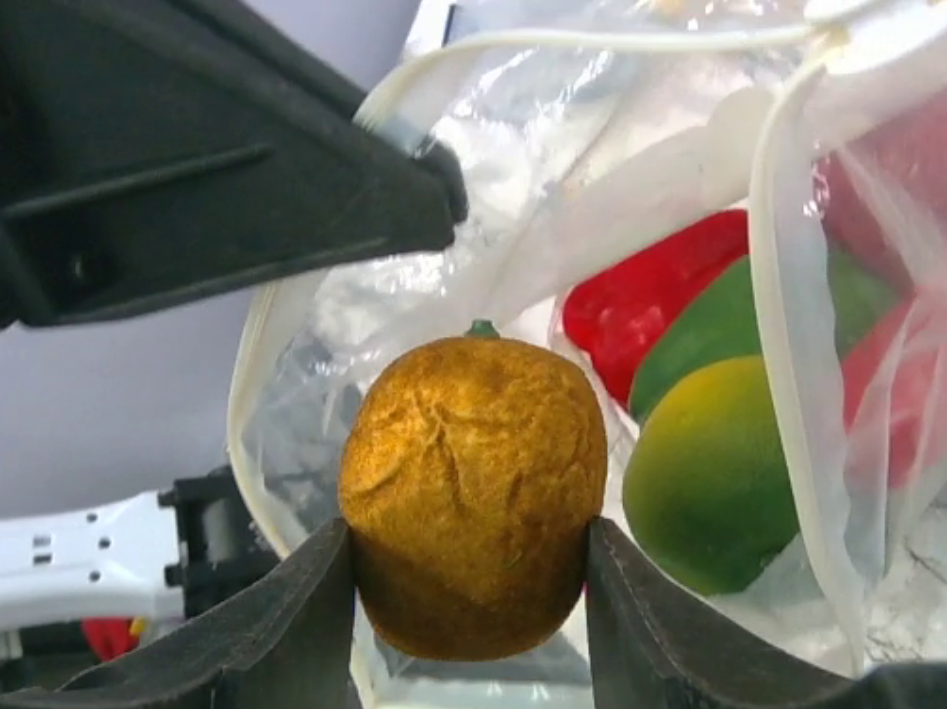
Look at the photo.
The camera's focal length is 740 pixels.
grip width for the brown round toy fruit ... 4.7 cm
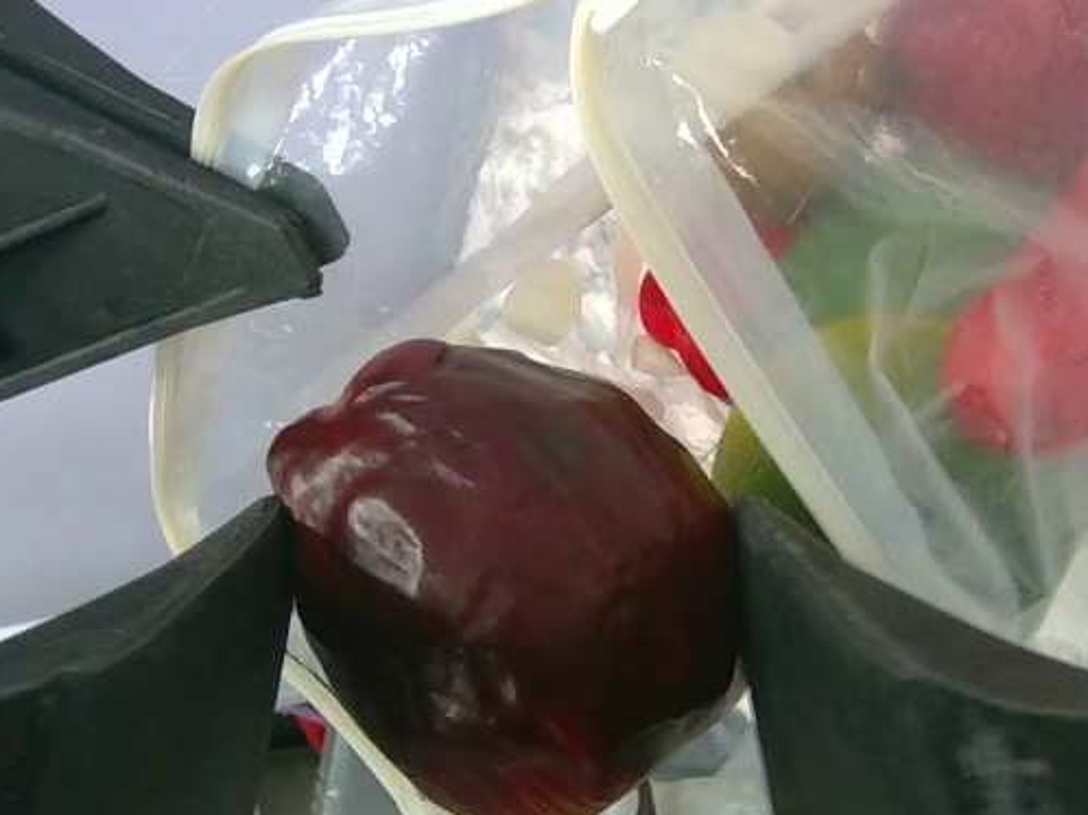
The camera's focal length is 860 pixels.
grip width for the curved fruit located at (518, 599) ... 6.6 cm
